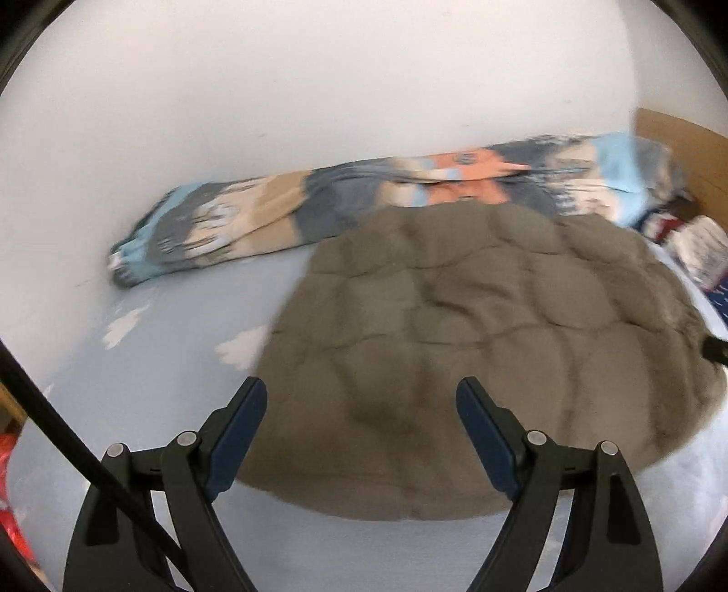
Judging from the image, how far is the light blue cloud-print bed sheet @ (159, 364) from the surface at (523, 459)?
=> 46.0 centimeters
Can the camera see the folded olive-brown quilted jacket right now?
=> Yes
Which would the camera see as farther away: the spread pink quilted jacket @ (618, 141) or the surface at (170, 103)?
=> Can't see any spread pink quilted jacket
